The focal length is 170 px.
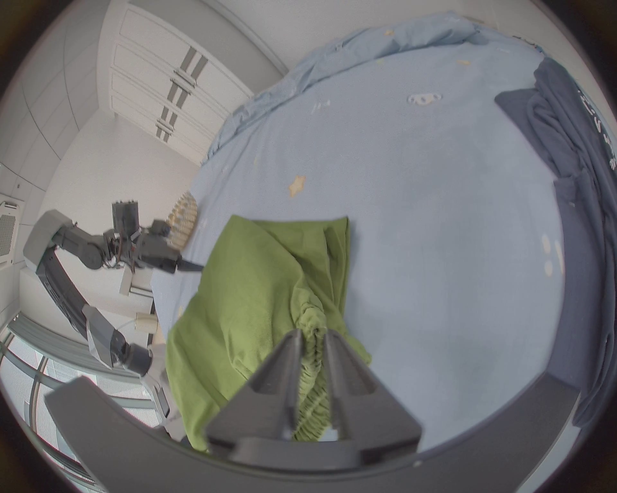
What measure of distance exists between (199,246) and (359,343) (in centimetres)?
44.1

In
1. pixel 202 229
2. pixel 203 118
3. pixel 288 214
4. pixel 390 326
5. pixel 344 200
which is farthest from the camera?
pixel 203 118

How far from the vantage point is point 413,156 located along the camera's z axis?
0.481 feet

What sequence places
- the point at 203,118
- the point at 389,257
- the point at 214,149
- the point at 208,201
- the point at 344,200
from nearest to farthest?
the point at 389,257, the point at 344,200, the point at 208,201, the point at 214,149, the point at 203,118

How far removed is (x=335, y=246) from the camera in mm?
153

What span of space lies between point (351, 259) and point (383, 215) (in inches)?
2.05

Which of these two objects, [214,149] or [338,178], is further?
[214,149]

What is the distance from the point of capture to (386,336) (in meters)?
0.109

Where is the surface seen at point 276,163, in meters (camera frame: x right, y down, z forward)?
(-0.062, -0.166, 0.307)

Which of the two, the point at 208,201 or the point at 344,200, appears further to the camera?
the point at 208,201

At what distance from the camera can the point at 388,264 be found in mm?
129

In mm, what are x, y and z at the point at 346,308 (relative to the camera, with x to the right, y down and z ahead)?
(33, 53, 136)

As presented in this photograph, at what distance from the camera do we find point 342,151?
212 mm

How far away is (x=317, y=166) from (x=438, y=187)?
16.2 cm

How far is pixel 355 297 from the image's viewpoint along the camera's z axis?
135 millimetres

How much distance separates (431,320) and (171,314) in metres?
0.600

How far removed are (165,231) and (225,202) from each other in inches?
6.61

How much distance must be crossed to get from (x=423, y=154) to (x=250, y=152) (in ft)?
1.509

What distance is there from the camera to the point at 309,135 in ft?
0.919

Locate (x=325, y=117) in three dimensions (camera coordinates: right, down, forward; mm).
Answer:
(35, -257, 278)

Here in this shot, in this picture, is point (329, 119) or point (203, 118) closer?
point (329, 119)

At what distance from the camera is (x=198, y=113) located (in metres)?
1.118

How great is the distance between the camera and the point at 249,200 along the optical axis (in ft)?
1.020
